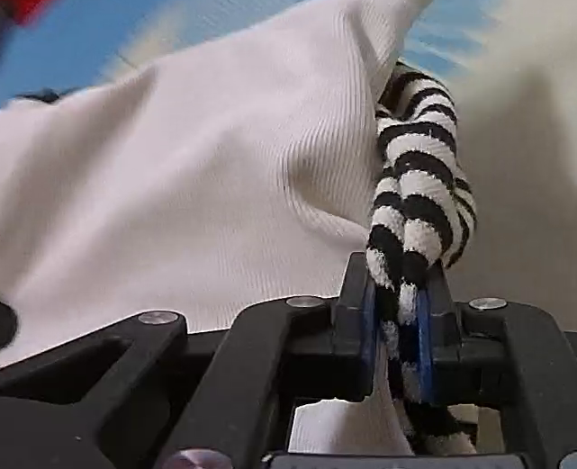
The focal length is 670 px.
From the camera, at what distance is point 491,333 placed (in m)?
0.095

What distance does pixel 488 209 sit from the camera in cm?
26.8

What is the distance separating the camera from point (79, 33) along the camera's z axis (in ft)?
2.421

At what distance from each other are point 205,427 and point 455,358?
0.039 metres

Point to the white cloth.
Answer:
(171, 176)

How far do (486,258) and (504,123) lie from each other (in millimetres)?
65

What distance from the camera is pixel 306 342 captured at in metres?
0.096

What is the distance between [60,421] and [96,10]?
753 millimetres

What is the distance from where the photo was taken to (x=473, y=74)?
1.011 ft

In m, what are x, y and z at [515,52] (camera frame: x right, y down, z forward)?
(0.106, -0.084, 0.296)

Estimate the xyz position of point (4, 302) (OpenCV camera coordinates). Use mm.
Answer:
(-130, 35, 289)

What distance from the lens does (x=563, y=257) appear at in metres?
0.234

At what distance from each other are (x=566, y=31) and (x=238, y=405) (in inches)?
10.55

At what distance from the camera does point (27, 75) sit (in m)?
0.803

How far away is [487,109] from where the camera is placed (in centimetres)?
29.2
